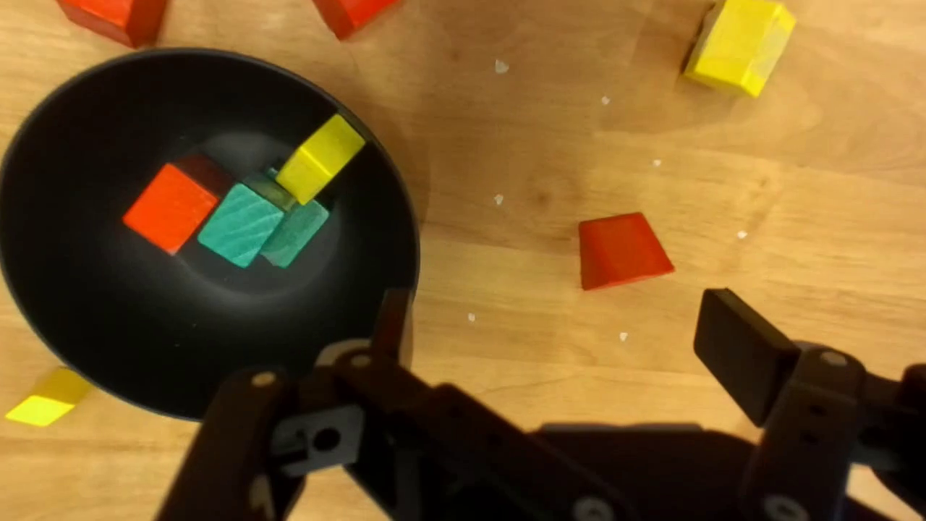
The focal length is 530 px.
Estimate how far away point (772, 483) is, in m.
0.072
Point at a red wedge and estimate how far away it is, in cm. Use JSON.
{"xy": [622, 249], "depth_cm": 30.3}
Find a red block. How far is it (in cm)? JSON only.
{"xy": [170, 206], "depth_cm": 24.1}
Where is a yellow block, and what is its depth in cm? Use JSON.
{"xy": [322, 155], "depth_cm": 22.7}
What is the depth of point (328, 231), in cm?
29.3
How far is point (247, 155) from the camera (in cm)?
27.5
